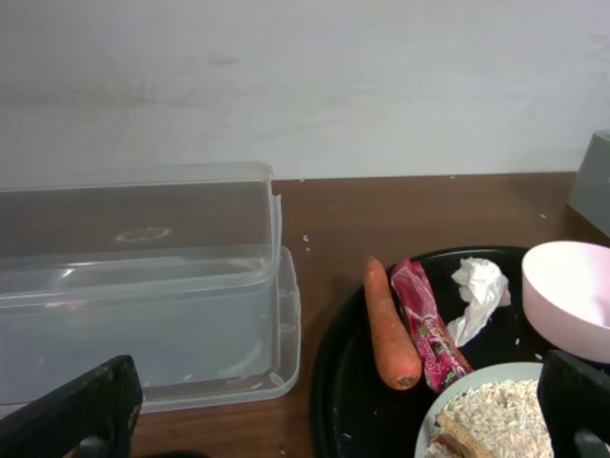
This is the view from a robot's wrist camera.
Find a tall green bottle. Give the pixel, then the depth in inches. I can't answer that: there isn't a tall green bottle in the photo.
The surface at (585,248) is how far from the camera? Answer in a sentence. Measured from the camera, the surface at (585,248) is 14.0 inches away.
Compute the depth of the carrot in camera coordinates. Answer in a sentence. From where the picture was taken, the carrot is about 12.3 inches away.
